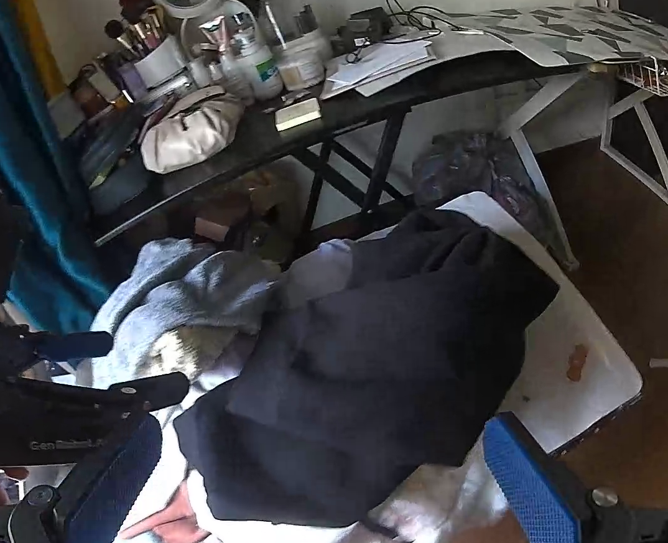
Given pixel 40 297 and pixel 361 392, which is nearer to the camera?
pixel 361 392

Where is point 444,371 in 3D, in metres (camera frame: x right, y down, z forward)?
(0.097, 0.086, 0.316)

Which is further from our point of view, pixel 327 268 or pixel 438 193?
pixel 438 193

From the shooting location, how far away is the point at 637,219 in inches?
44.13

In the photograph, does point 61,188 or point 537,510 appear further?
point 61,188

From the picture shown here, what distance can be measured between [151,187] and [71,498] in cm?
73.2

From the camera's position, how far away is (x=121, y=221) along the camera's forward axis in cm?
63.9

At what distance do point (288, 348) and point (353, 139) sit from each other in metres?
0.95

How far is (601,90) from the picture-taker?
1225 millimetres

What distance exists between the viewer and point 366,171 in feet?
3.91

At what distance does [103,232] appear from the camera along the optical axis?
2.090 ft

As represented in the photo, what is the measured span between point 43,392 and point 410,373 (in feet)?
0.92

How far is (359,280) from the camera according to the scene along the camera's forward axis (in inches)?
16.39

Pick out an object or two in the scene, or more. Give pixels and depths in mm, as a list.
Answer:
- white fluffy garment (426, 527): 339 mm
- black garment (376, 371): 333 mm
- grey sweater (190, 297): 413 mm

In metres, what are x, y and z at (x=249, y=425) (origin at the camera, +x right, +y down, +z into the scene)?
(-0.088, 0.161, 0.371)

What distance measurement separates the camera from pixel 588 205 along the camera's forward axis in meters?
1.23

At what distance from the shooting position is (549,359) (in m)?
0.46

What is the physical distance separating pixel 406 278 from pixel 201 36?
85.8 cm
